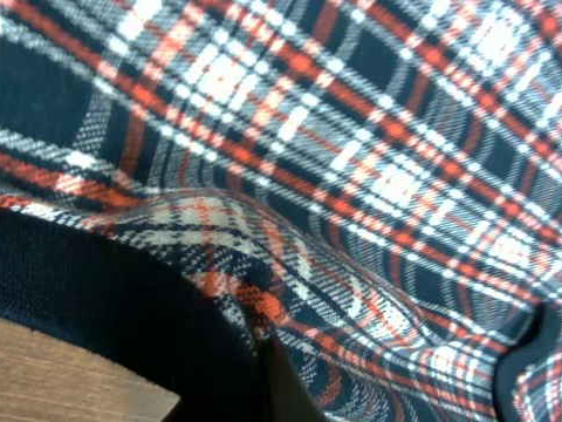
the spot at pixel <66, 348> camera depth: 0.13m
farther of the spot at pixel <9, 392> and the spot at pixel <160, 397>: the spot at pixel <160, 397>
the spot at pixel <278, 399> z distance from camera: 0.06m
